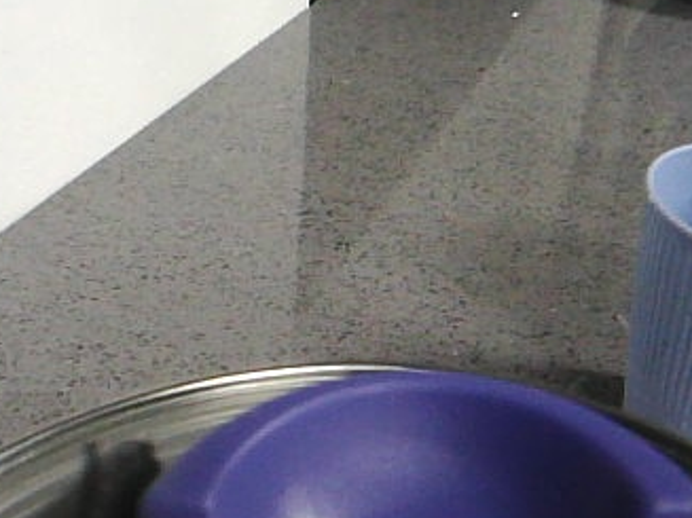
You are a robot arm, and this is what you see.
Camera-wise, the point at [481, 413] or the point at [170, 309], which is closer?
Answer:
point at [481, 413]
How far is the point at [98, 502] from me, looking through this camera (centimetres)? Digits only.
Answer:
9.2
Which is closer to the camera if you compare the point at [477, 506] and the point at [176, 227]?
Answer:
point at [477, 506]
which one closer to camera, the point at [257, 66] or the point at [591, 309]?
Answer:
point at [591, 309]
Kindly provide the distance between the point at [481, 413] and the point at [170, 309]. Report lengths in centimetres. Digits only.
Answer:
34.7
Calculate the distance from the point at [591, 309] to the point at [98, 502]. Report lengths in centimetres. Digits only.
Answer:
38.7
